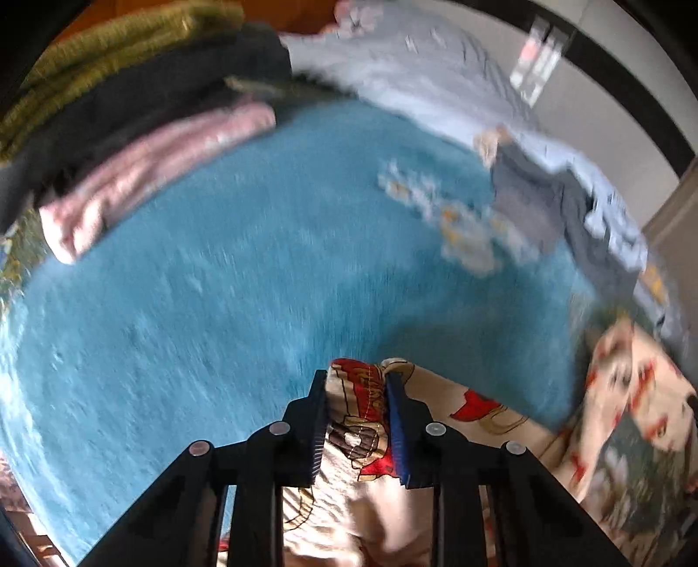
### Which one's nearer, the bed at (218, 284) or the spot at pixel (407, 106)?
bed at (218, 284)

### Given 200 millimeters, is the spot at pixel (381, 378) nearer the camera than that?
yes

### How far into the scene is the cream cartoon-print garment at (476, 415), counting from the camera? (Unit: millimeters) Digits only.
148

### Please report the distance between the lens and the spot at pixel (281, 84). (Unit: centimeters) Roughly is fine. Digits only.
43

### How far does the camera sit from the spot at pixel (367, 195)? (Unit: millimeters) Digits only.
264

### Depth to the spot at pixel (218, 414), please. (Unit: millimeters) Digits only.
131

